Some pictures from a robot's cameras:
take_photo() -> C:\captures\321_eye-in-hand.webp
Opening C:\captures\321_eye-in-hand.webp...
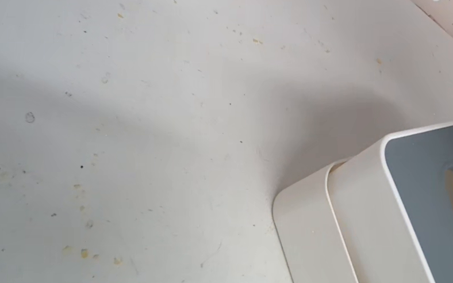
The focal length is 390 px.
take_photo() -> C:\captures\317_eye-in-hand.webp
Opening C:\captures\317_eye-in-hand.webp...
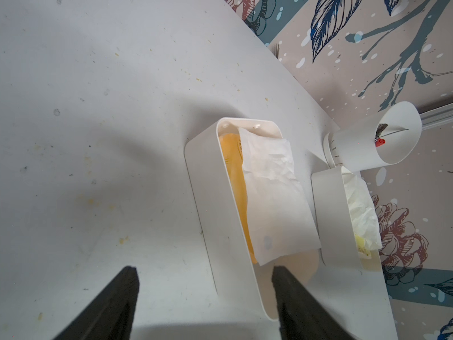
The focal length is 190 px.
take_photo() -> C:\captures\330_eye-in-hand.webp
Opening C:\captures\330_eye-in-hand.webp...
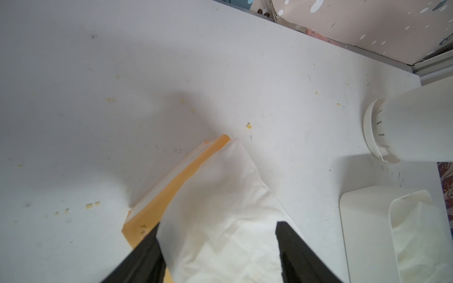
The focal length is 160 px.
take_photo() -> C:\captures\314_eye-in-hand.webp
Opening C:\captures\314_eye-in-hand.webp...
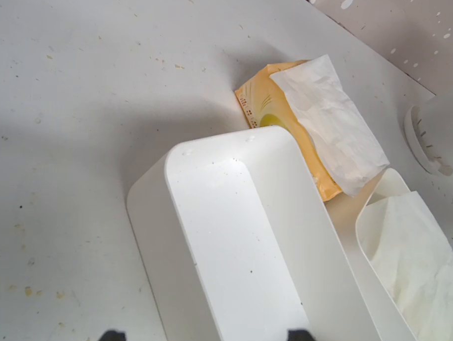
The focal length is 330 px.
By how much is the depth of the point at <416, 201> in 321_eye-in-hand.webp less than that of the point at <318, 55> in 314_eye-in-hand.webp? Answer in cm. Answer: 28.7 centimeters.
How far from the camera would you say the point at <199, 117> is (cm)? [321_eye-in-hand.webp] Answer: About 28.1 centimeters.
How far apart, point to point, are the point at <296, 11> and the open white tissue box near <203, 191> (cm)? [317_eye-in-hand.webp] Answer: About 46.9 centimeters.
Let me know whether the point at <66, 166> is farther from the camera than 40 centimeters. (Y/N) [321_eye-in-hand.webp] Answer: N.
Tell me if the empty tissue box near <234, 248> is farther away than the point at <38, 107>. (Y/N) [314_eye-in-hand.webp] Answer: Y.
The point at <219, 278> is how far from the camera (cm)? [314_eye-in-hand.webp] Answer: About 25.0 centimeters.
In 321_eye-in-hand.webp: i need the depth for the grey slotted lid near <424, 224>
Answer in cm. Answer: About 17.7 centimeters.
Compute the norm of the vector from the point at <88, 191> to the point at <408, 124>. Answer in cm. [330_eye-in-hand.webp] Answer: About 41.3 centimeters.
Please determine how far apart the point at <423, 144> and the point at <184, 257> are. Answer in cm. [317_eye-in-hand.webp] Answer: About 87.9 centimeters.
